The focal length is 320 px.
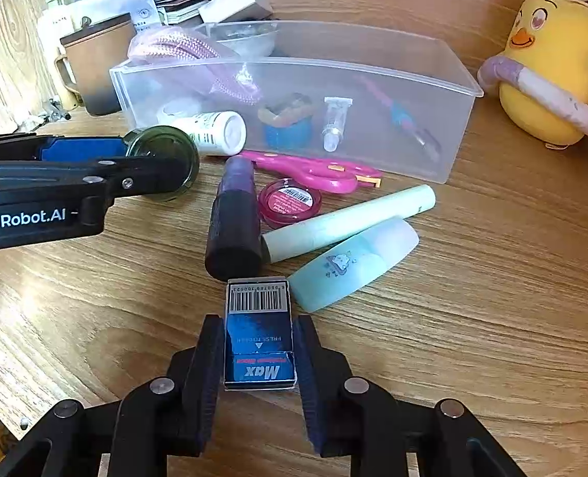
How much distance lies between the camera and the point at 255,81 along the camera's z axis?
0.603ft

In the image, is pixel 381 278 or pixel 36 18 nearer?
pixel 381 278

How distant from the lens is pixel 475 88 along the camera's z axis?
0.498ft

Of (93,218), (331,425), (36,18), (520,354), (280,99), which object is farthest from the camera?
(36,18)

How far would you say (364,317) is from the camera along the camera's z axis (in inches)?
5.55

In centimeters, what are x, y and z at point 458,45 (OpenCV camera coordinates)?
(22.5, -25.3, 32.4)

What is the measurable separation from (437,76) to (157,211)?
10.84 inches

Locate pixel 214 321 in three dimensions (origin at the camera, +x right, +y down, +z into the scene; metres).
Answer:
(-0.029, 0.030, 0.112)

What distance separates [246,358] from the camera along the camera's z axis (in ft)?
0.376

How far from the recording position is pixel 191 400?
0.070 meters

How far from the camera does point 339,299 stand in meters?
0.141

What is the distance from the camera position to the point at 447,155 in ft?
0.617

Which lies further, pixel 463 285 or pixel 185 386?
pixel 463 285

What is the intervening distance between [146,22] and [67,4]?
0.118m

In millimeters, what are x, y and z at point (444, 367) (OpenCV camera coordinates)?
(68, 55, 122)

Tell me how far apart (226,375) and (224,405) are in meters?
0.016

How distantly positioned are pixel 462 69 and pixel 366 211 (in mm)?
130

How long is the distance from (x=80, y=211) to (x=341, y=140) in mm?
165

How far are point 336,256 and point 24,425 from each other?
6.99 inches

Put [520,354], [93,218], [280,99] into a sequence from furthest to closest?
[280,99]
[520,354]
[93,218]

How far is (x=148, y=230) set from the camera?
181mm

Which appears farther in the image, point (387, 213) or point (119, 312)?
point (387, 213)

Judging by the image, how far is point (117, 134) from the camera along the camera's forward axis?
27.4 cm
